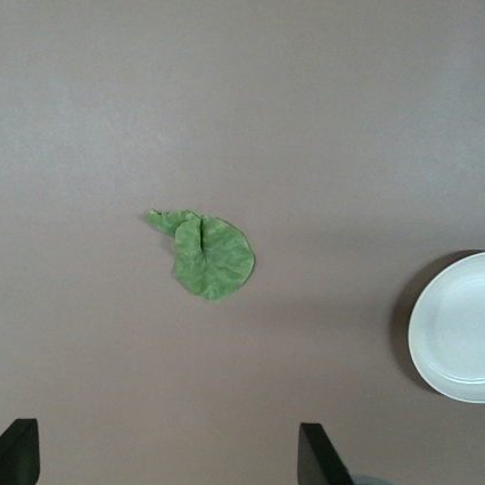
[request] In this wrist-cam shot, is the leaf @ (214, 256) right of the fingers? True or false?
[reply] true
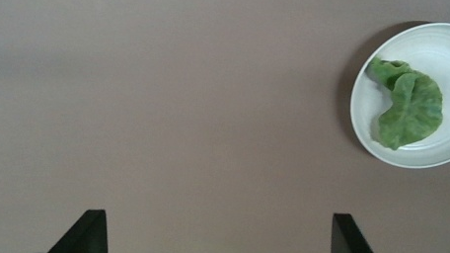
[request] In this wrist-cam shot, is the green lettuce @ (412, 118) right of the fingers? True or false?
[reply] true
